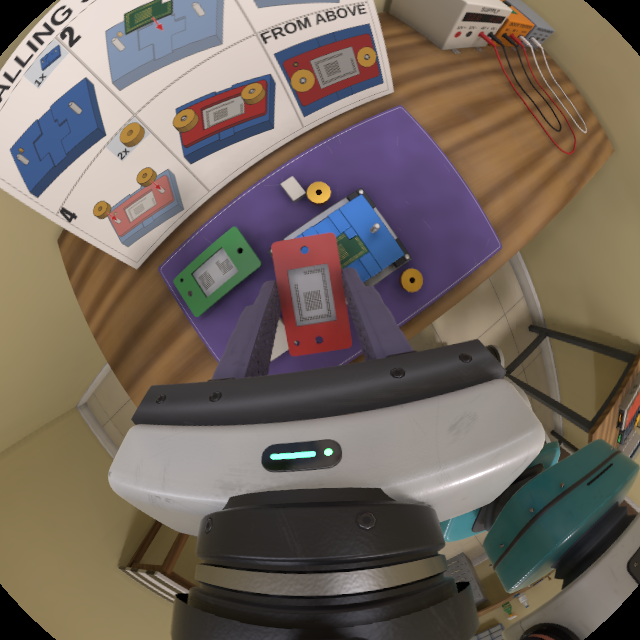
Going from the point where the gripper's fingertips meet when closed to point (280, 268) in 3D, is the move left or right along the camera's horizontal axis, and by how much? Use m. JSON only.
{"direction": "left", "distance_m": 0.025}

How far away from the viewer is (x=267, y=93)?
0.178m

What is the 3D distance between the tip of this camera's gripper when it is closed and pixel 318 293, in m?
0.008

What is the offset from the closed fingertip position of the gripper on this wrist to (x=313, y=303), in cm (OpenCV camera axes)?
(0.2, 1.3, 0.4)

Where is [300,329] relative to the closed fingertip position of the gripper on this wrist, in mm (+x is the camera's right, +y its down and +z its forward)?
(-9, 35, 3)

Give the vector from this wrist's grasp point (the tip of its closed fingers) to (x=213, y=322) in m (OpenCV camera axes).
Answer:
(-0.116, 0.030, 0.067)

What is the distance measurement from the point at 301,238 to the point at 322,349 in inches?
3.73

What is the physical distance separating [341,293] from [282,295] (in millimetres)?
49

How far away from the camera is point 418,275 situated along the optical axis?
0.811ft

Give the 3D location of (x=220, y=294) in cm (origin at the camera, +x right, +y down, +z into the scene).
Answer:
(-10.7, -2.7, 25.4)

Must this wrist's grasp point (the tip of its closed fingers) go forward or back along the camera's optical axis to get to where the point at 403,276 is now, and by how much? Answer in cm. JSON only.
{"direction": "forward", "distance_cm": 4.1}

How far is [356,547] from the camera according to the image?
2.8cm

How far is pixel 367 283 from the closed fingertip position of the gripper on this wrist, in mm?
80

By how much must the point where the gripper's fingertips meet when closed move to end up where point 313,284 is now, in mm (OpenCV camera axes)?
(2, -3, 1)

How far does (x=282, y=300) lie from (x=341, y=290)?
50mm

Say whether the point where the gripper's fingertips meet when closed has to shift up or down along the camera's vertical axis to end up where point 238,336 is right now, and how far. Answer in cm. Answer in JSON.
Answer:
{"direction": "down", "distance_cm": 3.6}

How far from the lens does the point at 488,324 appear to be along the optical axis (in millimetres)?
1080

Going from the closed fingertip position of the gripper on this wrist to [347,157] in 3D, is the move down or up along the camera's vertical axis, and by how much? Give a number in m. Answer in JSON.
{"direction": "up", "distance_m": 0.158}

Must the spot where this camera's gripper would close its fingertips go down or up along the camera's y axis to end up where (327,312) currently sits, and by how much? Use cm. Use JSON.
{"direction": "down", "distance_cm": 2.1}

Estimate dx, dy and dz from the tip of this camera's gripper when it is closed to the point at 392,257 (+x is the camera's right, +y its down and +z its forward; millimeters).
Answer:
(80, -35, 32)
